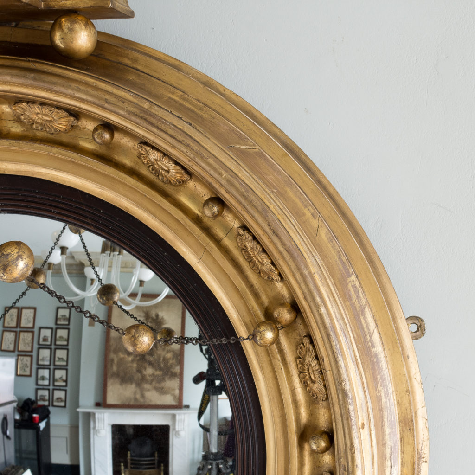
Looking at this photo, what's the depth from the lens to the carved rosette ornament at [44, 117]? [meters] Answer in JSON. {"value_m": 0.894}
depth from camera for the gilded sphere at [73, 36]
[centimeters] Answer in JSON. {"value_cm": 82.5}
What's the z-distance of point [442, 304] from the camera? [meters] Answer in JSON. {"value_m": 0.977}
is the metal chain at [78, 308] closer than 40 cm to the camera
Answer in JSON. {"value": false}
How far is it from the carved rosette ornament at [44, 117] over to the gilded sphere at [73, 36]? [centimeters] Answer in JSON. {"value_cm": 12.0}
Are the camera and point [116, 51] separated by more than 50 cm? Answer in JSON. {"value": true}
